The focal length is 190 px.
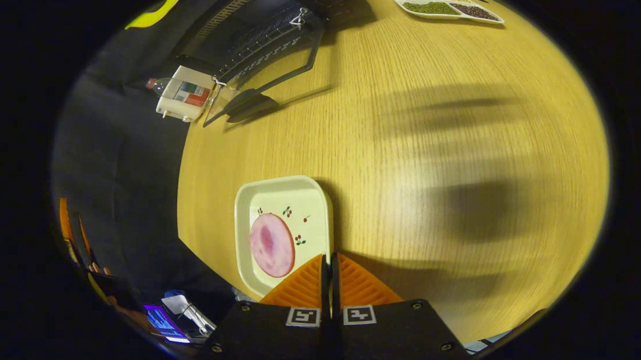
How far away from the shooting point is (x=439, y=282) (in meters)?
0.10

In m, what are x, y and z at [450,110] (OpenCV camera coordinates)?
(0.103, -0.064, 0.114)

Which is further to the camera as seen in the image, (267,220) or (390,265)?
(267,220)

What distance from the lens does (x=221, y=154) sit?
31.0 cm

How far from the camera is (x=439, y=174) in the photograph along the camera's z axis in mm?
117

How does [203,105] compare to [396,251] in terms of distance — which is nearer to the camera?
[396,251]

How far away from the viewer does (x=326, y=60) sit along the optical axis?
0.657 feet

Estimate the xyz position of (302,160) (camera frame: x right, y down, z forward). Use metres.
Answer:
(-0.019, -0.023, 0.192)

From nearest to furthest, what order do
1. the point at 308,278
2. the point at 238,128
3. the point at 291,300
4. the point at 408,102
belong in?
the point at 291,300 → the point at 308,278 → the point at 408,102 → the point at 238,128

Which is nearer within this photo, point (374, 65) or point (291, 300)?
point (291, 300)

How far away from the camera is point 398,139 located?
139mm

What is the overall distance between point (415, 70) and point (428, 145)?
91 mm

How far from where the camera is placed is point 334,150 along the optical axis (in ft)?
0.56

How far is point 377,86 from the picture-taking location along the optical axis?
0.512 feet

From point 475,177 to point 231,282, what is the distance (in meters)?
0.36

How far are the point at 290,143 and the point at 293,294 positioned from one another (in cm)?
17.0

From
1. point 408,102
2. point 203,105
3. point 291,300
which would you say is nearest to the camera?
point 291,300

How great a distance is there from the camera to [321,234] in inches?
6.09

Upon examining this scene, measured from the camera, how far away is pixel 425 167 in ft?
0.41

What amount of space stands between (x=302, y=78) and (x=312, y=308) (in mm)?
268

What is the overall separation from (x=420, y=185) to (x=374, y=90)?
4.38 inches

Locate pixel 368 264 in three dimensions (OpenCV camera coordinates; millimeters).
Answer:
(39, 78, 135)

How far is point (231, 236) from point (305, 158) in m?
0.19
